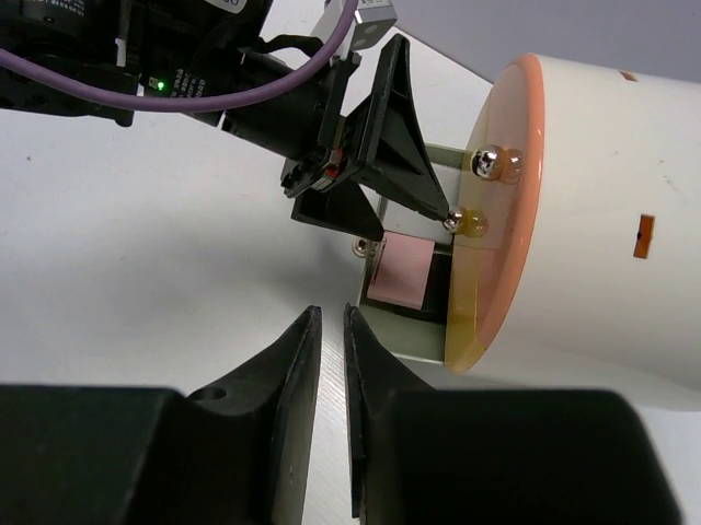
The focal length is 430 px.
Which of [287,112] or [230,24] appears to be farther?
[287,112]

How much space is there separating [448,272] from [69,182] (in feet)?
1.50

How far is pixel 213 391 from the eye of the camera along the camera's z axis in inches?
3.08

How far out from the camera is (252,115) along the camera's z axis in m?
0.27

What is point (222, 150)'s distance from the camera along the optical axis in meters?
0.53

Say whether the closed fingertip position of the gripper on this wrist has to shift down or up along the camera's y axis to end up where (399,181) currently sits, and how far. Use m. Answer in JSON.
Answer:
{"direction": "up", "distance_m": 0.073}

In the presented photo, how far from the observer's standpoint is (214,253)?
1.554 ft

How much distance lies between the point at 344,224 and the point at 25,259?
1.213 feet

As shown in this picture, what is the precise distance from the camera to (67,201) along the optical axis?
50.0 centimetres

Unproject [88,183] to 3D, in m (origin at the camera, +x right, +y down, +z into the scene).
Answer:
(-0.316, -0.103, 0.511)

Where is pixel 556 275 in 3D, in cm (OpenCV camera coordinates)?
(10.5, 0.3, 21.7)

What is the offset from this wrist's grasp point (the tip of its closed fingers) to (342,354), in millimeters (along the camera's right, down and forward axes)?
(-2, 69, 279)

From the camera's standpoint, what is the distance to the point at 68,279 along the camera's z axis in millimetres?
459

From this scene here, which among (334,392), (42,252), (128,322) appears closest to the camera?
(334,392)

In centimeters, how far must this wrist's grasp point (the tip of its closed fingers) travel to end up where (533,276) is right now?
12.1

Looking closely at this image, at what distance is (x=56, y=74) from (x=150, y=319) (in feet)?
0.93

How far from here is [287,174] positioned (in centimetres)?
31.3

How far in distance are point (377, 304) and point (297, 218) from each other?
0.11 meters

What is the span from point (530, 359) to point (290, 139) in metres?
0.20

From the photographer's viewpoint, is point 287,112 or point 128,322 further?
point 128,322

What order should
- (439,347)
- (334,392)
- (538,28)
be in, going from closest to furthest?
(439,347) → (334,392) → (538,28)

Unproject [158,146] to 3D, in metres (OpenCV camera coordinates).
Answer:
(-0.242, -0.155, 0.535)

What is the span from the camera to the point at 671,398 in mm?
262

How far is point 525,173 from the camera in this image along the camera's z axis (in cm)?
22.2

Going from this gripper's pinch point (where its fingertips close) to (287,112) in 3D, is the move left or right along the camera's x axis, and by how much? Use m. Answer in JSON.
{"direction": "left", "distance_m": 0.034}

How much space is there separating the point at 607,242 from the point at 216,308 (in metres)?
0.36
